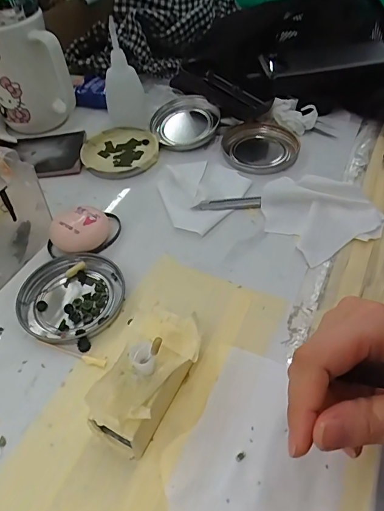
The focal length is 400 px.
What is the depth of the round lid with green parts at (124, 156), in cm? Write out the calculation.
Endpoints: (79, 152), (158, 152)
Physical size ≈ 8.3 cm
Size in the image = 158 − 79 = 79 px
Distance = focal length × physical size / size in the image = 400 × 8.3 / 79 = 42.0 cm
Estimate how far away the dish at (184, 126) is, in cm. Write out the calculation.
Endpoints: (150, 122), (219, 122)
Physical size ≈ 7.7 cm
Size in the image = 219 − 150 = 69 px
Distance = focal length × physical size / size in the image = 400 × 7.7 / 69 = 44.6 cm
